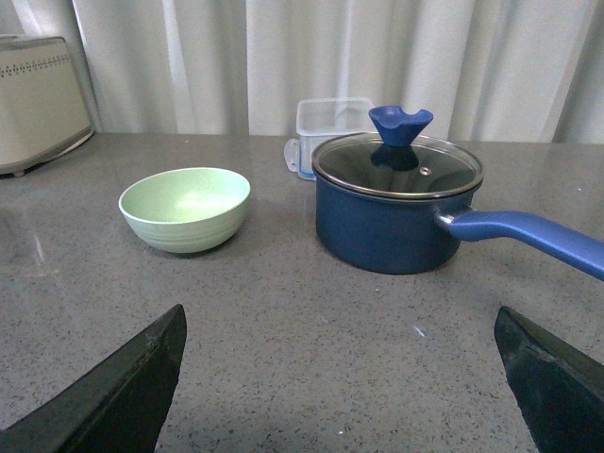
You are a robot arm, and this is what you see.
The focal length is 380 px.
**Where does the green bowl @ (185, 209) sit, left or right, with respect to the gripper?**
Left

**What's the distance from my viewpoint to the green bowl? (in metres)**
0.45 m

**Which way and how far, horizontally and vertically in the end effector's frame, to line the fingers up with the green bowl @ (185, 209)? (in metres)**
Left by 0.15 m; down by 0.13 m

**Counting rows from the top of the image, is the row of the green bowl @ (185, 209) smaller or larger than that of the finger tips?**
Smaller

